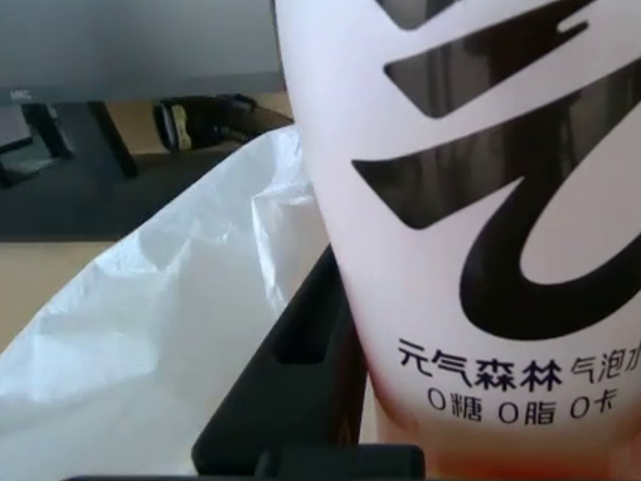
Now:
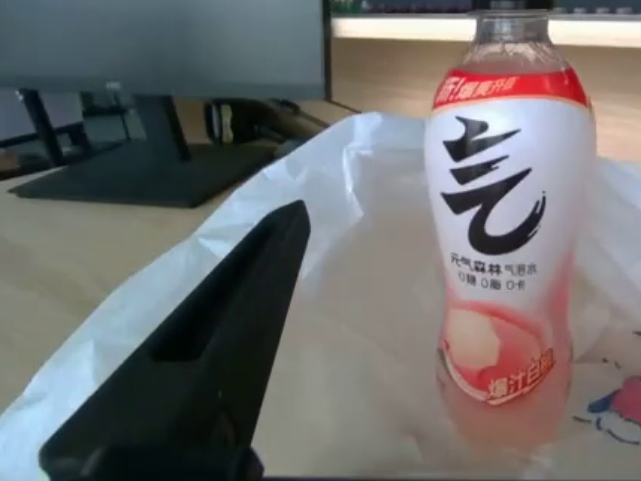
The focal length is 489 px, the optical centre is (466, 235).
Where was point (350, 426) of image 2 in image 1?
out of view
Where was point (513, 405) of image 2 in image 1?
out of view
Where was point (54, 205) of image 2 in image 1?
out of view
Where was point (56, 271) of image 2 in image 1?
out of view
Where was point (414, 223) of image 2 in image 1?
hidden
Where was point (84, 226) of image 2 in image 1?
out of view
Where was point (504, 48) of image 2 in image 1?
out of view
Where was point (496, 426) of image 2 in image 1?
out of view
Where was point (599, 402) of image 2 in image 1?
out of view
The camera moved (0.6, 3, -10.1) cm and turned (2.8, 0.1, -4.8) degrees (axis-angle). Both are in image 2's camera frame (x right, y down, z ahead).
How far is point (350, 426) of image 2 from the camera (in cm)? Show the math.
Same point in image 1: out of view, so can't triangulate
Depth by eye ≈ 20.9 cm
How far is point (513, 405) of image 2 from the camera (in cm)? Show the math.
Same point in image 1: out of view, so can't triangulate
Depth by eye ≈ 22.2 cm
